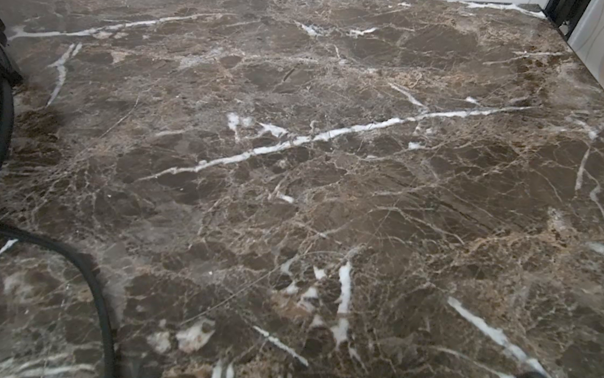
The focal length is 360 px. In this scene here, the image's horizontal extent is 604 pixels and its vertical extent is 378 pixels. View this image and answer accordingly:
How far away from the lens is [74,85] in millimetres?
277

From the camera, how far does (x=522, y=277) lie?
0.18 meters

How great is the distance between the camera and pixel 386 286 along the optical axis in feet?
0.60

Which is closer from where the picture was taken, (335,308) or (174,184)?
(335,308)

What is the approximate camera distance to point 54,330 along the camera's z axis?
6.92 inches

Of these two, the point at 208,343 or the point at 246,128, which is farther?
the point at 246,128

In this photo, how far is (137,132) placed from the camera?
0.816 ft

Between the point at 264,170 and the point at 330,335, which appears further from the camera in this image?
the point at 264,170

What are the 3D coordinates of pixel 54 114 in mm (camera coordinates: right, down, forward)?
(-162, -47, 259)

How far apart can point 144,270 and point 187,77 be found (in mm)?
148

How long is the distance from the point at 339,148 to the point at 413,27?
16.8cm

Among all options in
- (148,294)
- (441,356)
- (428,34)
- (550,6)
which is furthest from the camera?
(550,6)

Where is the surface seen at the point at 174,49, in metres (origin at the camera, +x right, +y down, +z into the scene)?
(-0.101, -0.105, 0.304)

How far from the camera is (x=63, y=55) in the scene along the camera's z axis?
298 millimetres

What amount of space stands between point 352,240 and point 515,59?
0.23 m

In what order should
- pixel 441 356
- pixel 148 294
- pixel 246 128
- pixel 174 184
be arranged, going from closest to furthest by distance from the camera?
pixel 441 356
pixel 148 294
pixel 174 184
pixel 246 128

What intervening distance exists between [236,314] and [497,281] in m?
0.13

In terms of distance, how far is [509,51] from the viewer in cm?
30.7

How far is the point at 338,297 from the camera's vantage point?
0.590 feet

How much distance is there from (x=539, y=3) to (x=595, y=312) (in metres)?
0.37

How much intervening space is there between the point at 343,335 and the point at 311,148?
11.4 centimetres

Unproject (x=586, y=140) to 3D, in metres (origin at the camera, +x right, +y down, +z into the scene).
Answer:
(0.207, -0.033, 0.241)

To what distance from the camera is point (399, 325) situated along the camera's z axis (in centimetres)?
17.1
